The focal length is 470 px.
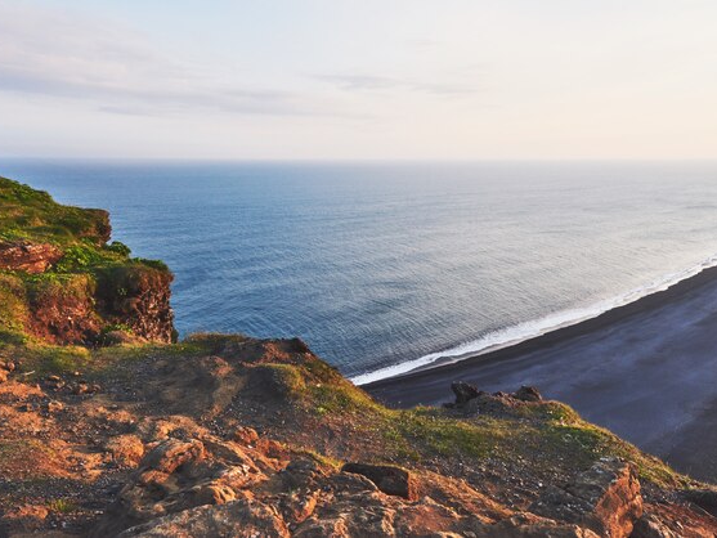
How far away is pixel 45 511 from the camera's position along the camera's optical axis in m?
11.8

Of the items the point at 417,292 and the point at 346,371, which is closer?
the point at 346,371

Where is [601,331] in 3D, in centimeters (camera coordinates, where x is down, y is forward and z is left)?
(868, 6448, -3370)

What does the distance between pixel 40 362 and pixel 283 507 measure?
18.7m

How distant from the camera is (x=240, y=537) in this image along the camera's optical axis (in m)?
9.51

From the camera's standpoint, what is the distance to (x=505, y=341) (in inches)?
2418

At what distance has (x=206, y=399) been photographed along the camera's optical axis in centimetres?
2297

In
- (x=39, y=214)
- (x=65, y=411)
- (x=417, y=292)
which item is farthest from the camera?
(x=417, y=292)

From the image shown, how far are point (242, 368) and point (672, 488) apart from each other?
21066mm

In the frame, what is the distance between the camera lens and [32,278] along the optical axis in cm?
3200

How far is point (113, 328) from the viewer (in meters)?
33.0

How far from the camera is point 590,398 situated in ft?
160

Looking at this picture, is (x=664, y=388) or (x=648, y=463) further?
(x=664, y=388)

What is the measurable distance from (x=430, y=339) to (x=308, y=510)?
51277mm

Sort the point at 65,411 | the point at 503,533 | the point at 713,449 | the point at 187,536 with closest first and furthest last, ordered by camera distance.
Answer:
the point at 187,536, the point at 503,533, the point at 65,411, the point at 713,449

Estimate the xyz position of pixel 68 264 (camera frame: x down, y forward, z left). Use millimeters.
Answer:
(-328, 36539, 22296)

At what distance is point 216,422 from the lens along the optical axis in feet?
70.0

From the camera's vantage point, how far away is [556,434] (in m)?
23.3

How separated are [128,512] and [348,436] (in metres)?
12.3

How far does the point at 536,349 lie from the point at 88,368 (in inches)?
1991

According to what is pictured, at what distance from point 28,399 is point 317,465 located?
552 inches

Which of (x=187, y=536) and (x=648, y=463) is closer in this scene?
(x=187, y=536)

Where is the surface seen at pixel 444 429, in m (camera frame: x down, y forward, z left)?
(7.89, 23.01, -4.25)
